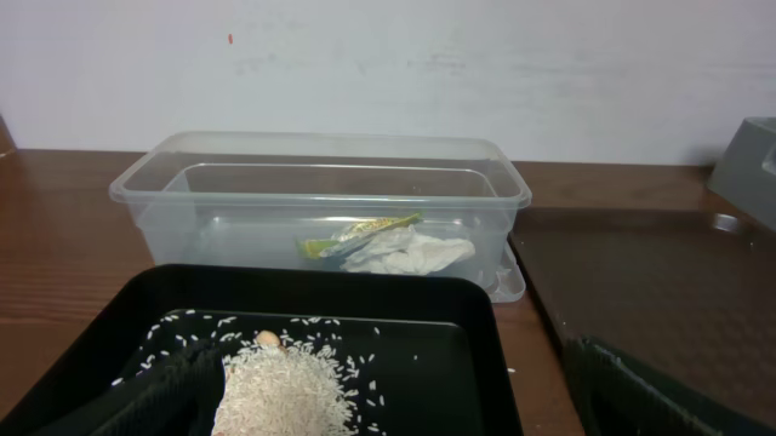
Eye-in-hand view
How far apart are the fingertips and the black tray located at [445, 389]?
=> 19.7 cm
